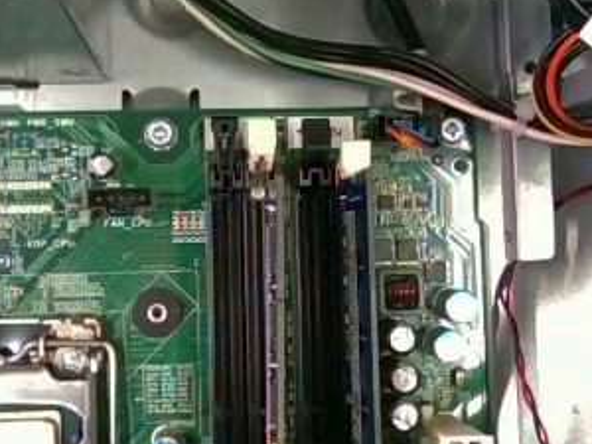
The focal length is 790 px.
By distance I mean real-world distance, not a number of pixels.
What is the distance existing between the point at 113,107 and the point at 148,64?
1.5 cm

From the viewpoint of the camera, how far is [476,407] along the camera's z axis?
193mm

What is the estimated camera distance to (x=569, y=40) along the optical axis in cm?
16.9

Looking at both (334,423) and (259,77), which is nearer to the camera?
(334,423)

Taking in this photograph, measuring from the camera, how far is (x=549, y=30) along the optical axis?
0.21m

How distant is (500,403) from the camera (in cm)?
20.9

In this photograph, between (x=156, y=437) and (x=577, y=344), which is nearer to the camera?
(x=156, y=437)

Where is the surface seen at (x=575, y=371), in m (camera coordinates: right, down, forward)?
(0.074, 0.040, 0.217)

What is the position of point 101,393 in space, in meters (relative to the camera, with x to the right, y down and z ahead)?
(-0.046, 0.041, 0.185)

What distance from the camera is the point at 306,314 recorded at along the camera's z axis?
0.18 m

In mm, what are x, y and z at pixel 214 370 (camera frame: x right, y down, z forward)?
(-20, 35, 185)

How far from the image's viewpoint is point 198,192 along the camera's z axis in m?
0.19

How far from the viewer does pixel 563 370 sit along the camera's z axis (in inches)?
8.53

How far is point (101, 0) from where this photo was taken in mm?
181

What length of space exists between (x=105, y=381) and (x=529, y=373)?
11.1 centimetres

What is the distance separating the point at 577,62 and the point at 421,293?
63 millimetres

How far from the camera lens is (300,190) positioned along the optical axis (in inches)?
7.07

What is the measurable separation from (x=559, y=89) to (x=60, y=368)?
0.432ft

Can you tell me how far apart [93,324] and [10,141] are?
4.9cm

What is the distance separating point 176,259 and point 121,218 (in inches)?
0.66

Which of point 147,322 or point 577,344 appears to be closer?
point 147,322
